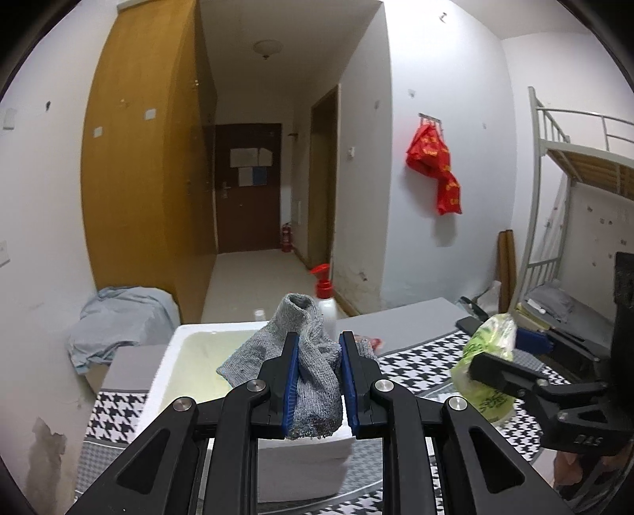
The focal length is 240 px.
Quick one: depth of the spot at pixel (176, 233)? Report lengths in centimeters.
134 centimeters

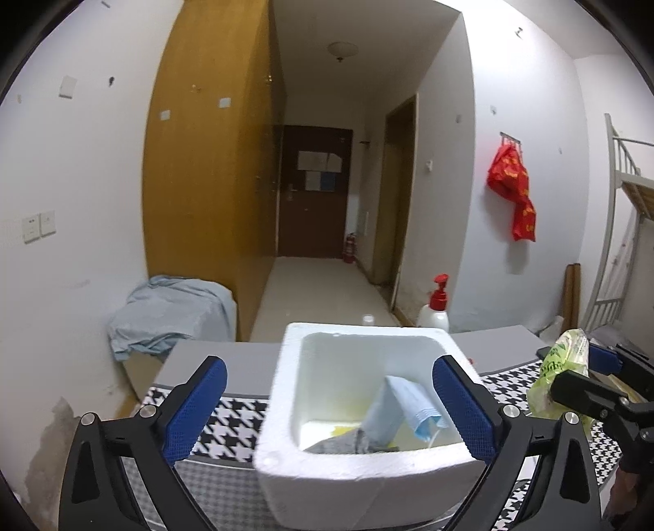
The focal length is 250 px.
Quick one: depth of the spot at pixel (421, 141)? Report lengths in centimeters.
169 centimeters

